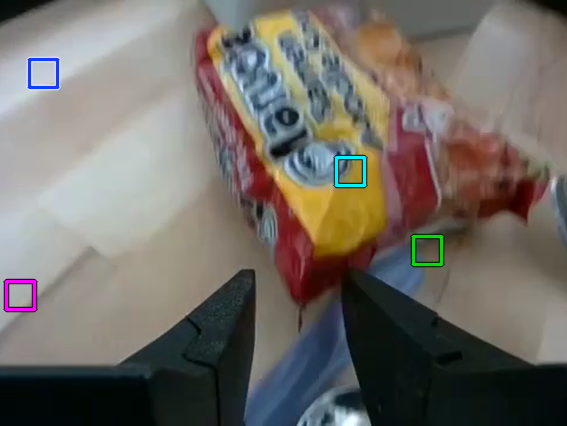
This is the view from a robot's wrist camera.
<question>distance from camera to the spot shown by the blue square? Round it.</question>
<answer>The camera is separated from the spot shown by the blue square by 17 cm.</answer>
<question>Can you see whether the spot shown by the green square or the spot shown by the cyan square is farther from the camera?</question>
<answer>Looking at the spot shown by the green square and the spot shown by the cyan square, the one further back is the spot shown by the green square.</answer>
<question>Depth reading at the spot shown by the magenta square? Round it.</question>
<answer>The distance from the camera to the spot shown by the magenta square comes out to 11 cm.</answer>
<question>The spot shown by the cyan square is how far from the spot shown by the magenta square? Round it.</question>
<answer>In the real scene, the spot shown by the magenta square and the spot shown by the cyan square are separated by 11 cm, point to point.</answer>
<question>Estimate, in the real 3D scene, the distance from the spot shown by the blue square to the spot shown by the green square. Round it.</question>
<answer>The real-world distance between the spot shown by the blue square and the spot shown by the green square is approximately 18 cm.</answer>
